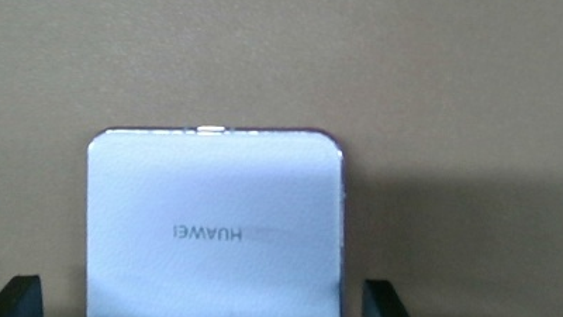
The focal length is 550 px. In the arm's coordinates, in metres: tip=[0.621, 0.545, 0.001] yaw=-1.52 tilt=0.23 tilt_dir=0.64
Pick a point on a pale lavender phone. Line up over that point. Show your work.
Pale lavender phone: at (213, 276)
Spot straight below the gripper: (208, 293)
Gap right in the image ≈ 0.004 m
Gap up in the image ≈ 0.008 m
Image right, in the arm's axes = (cos(yaw), sin(yaw)) = (cos(-1.52), sin(-1.52)) = (0.051, -0.999)
Image up, in the arm's axes = (-sin(yaw), cos(yaw)) = (0.999, 0.051)
Move = gap right · image right + gap up · image up = 0.004 · (0.051, -0.999) + 0.008 · (0.999, 0.051) = (0.008, -0.004) m
New position = tip + move = (0.621, 0.545) + (0.008, -0.004) = (0.629, 0.541) m
Distance to move = √(0.008² + (-0.004)²) = 0.009 m
Already lined up (within 0.02 m)? 0.009 < 0.02, so yes
